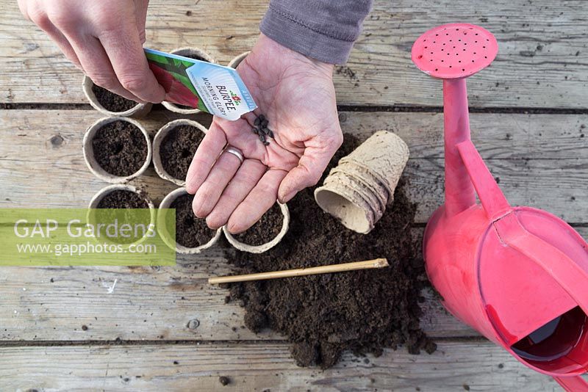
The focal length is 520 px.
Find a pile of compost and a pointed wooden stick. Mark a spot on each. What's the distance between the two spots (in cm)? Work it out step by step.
Pile of compost: pixel (337, 295), depth ≈ 44.9 cm
Pointed wooden stick: pixel (303, 271), depth ≈ 44.9 cm
Offset in the image plane ≈ 3.5 cm
Depth offset = 44.9 − 44.9 = 0.0 cm
Total distance = √(offset in the image plane² + depth offset²) = √(3.5² + 0.0²) = 3.5 cm
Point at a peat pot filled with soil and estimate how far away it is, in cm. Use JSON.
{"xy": [117, 149], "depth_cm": 48.0}
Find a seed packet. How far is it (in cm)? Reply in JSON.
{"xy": [201, 84], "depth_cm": 36.6}
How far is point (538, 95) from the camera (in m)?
0.51
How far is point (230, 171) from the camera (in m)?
0.42
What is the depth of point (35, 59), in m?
0.51
